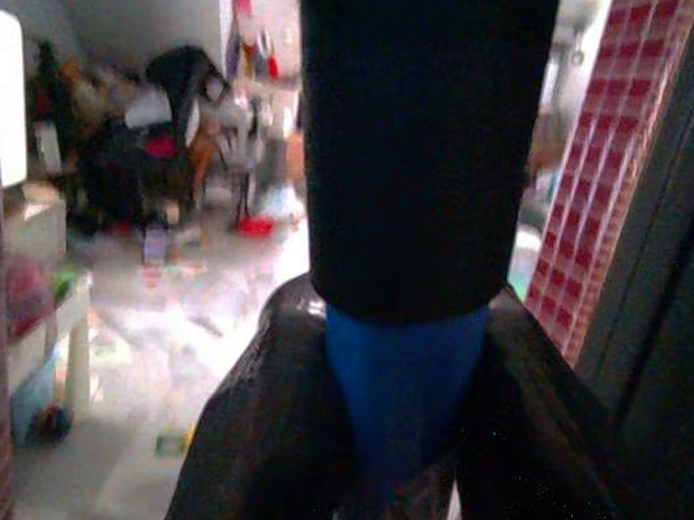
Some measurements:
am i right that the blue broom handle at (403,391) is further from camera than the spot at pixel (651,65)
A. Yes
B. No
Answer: B.
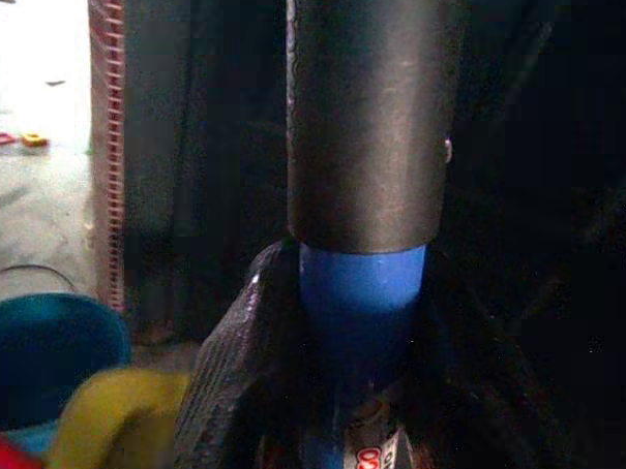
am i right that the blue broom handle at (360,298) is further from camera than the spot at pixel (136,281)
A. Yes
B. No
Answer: B.
